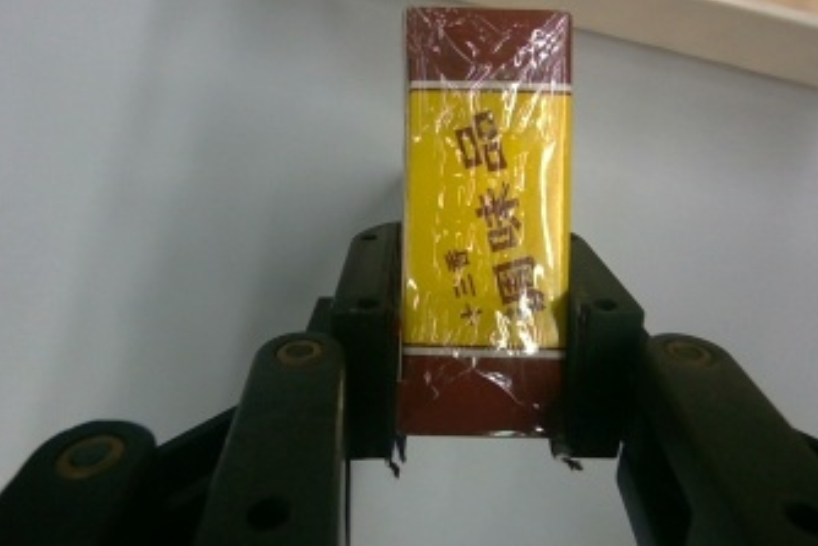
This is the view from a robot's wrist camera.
In real life, the plastic-wrapped rectangular box is about 6.5 centimeters long.
Width-wise, the plastic-wrapped rectangular box comes in at 2.5 centimeters.
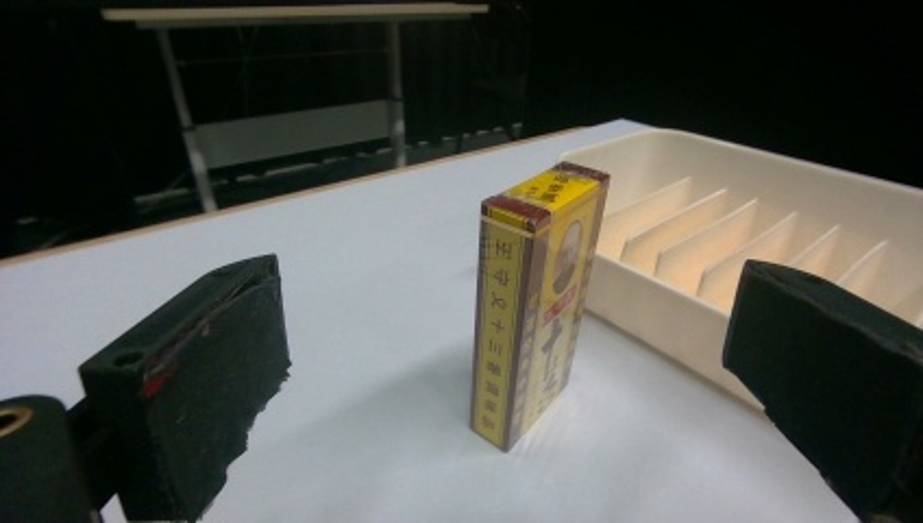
In real life, the box at (540, 219) is about 12.9 centimeters long.
